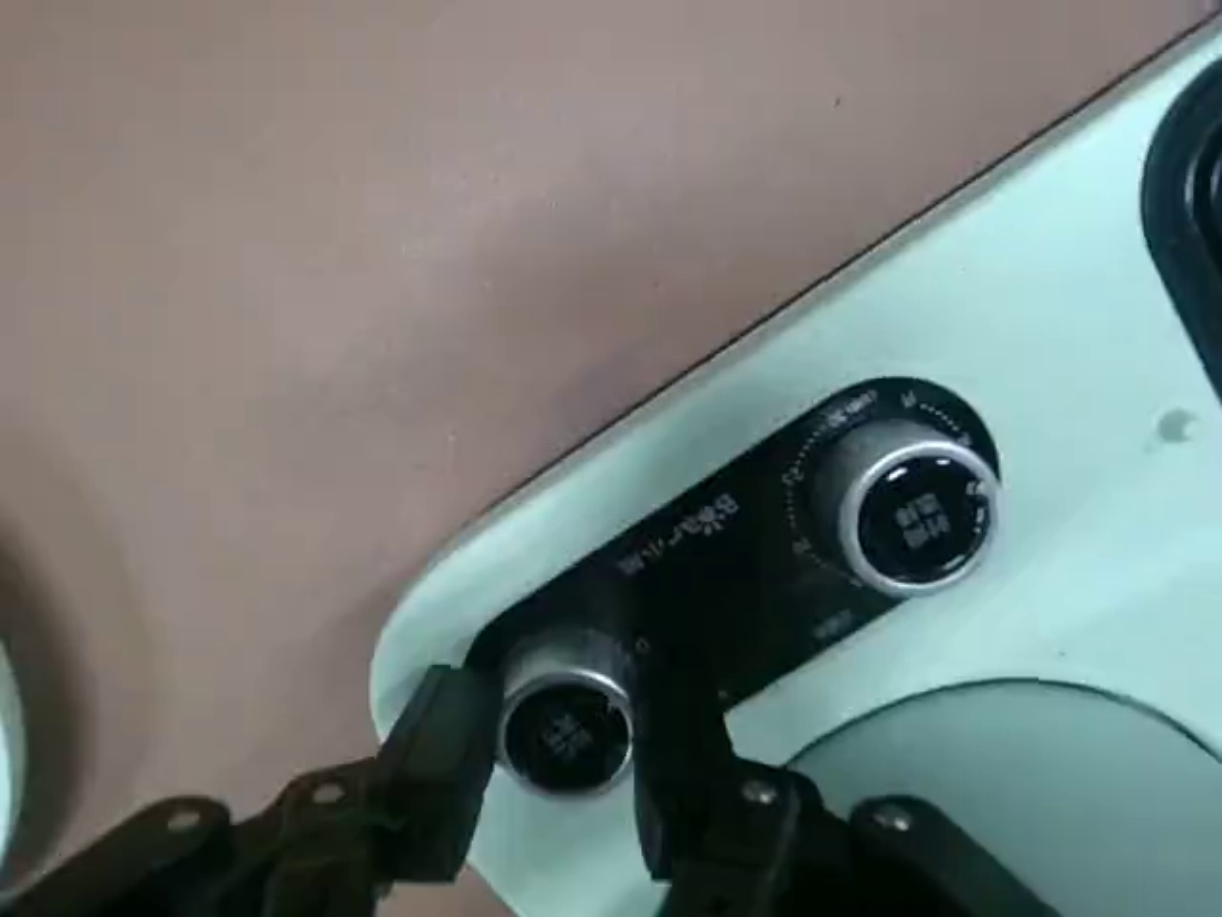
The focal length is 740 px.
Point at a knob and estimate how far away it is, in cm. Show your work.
Pixel: (905, 497)
Opposite edges: (816, 465), (983, 549)
Span in pixels = sqrt((983 - 816)^2 + (549 - 465)^2) = 187 px
Actual span ≈ 3.6 cm
Depth = focal length * actual span / span in pixels = 740 * 3.6 / 187 = 14.2 cm
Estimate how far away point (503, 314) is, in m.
0.204
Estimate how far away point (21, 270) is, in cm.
19.8
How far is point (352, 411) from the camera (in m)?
0.210
